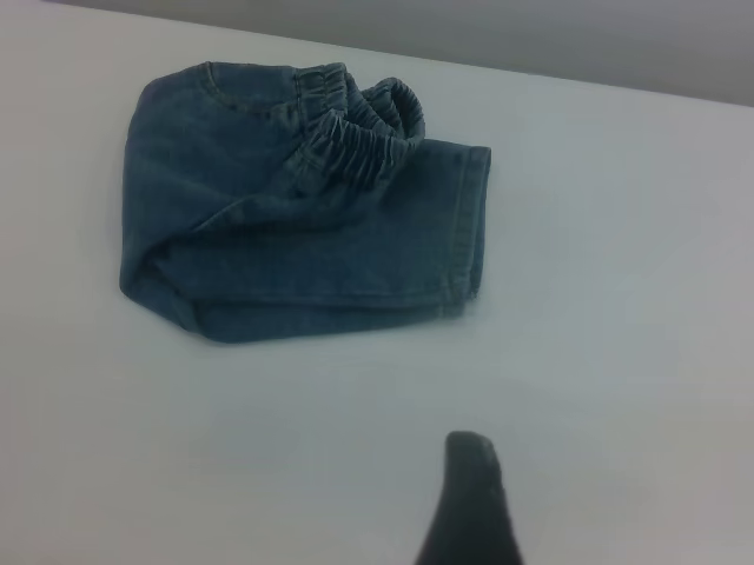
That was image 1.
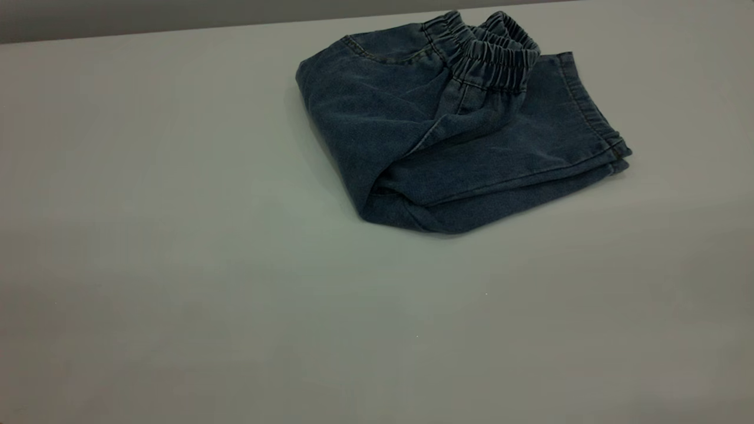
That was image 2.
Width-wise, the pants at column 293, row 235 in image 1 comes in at 29.5cm.
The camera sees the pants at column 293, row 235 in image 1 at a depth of 55.6cm.
